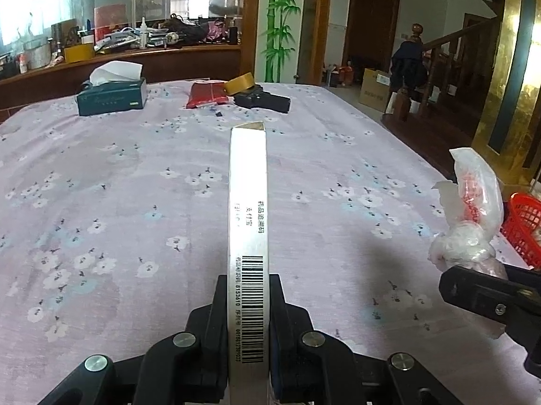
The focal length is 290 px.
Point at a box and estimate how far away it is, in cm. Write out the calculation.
Location: (245, 216)
Opposite edges: (227, 275), (269, 274)
Size in the image = √((269 − 227)² + (275 − 274)²) = 42 px
True size ≈ 1.4 cm
Depth = focal length × true size / size in the image = 290 × 1.4 / 42 = 9.7 cm
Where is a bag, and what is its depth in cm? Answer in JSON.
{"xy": [474, 200], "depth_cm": 12.3}
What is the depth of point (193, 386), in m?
0.07
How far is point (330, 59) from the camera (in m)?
4.13
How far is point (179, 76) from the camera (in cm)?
85.0
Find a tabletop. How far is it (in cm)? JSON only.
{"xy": [72, 187], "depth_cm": 31.2}
